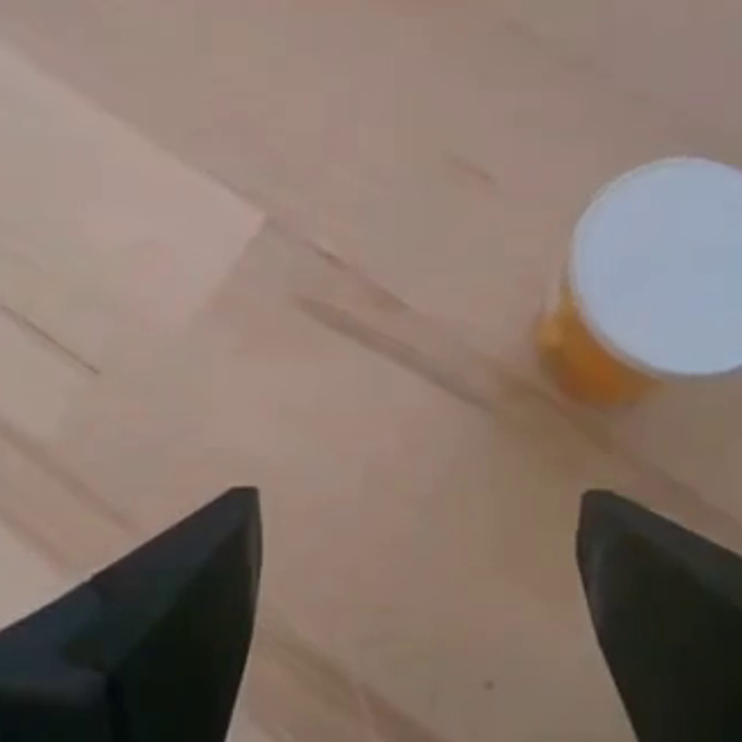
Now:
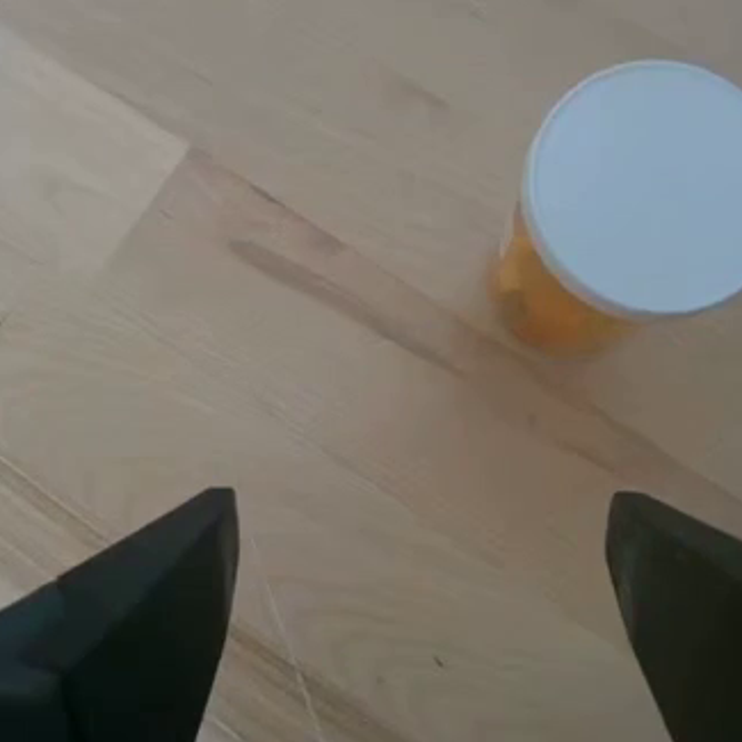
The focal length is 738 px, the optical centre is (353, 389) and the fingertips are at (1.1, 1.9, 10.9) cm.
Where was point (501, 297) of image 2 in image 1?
[545, 352]
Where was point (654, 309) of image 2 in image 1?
[680, 370]
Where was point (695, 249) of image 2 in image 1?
[718, 320]
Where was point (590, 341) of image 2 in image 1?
[624, 395]
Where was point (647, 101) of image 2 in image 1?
[679, 196]
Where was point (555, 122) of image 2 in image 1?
[598, 212]
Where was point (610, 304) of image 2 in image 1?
[642, 365]
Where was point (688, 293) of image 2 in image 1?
[713, 355]
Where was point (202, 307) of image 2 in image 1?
[275, 357]
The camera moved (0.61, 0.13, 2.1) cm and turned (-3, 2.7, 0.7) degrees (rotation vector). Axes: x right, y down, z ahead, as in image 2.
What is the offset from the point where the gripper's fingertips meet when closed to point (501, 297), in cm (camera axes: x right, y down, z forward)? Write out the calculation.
Match in image 1: (545, 352)
Lens distortion: small
Without the rotation = (545, 352) rotated by (3, -2.7, -0.7) degrees = (508, 312)
Shift in y = 312 - 297 = 15 px
Pixels from centre = 312 - 389 = -77 px
Depth = (focal length * move down - pixels from centre * move ahead) / shift = (738 * 0.13 - (-77) * 2.1) / 15 = (95.94 - (-161.7)) / 15 = 257.64 / 15 = 17.2 cm
Right of the camera = (x - centre x) * depth / focal length = (501 - 353) * 17.2 / 738 = 3.4 cm
Down from the camera = (y - centre y) * depth / focal length = (297 - 389) * 17.2 / 738 = -2.1 cm
From the fingertips = (right, down, depth) - fingertips = (3.4, -2.1, 17.2) - (1.1, 1.9, 10.9) = (2.3, -4.0, 6.3) cm
If I closed now, would that point be between the fingertips? no
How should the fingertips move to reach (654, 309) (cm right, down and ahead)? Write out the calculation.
Match in image 1: (680, 370)
Lens distortion: small
Without the rotation = (680, 370) rotated by (3, -2.7, -0.7) degrees = (640, 328)
Shift in y = 328 - 309 = 19 px
Pixels from centre = 328 - 389 = -61 px
Depth = (focal length * move down - pixels from centre * move ahead) / shift = (738 * 0.13 - (-61) * 2.1) / 19 = (95.94 - (-128.1)) / 19 = 224.04 / 19 = 11.8 cm
Right of the camera = (x - centre x) * depth / focal length = (654 - 353) * 11.8 / 738 = 4.8 cm
Down from the camera = (y - centre y) * depth / focal length = (309 - 389) * 11.8 / 738 = -1.3 cm
From the fingertips = (right, down, depth) - fingertips = (4.8, -1.3, 11.8) - (1.1, 1.9, 10.9) = (3.7, -3.2, 0.9) cm
If I closed now, would that point be between the fingertips? no
